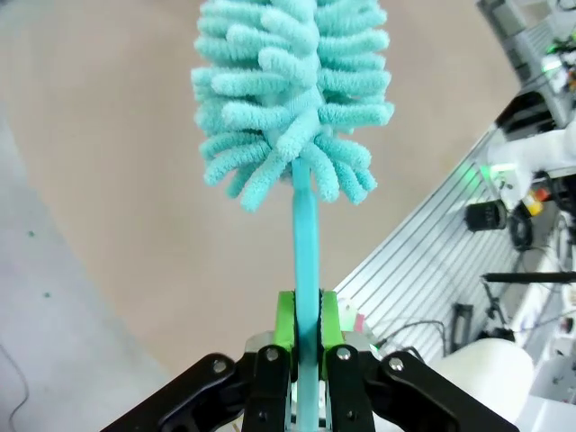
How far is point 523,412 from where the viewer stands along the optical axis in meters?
0.467

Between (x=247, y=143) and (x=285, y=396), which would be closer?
(x=285, y=396)

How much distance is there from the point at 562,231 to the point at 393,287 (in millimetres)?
839

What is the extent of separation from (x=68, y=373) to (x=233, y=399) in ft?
3.802

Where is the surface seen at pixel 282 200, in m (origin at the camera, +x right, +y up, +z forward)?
(-0.009, 0.029, 0.451)

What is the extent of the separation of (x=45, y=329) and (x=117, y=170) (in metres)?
0.887

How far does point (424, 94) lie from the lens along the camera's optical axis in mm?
591

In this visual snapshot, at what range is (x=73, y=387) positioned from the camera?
0.862m

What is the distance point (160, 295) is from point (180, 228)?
89mm

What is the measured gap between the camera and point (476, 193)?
33.36 inches

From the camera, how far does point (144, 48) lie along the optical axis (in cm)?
38.5

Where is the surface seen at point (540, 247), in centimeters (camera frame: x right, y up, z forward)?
(88.2, -9.1, 90.4)

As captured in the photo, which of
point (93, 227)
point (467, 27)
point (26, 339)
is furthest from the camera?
point (26, 339)

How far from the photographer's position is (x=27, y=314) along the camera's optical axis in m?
0.826

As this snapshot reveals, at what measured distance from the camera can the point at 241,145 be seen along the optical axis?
4.88 inches

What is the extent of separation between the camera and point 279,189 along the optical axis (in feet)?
1.479

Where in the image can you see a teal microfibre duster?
(292, 90)

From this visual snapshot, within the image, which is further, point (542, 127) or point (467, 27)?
point (542, 127)
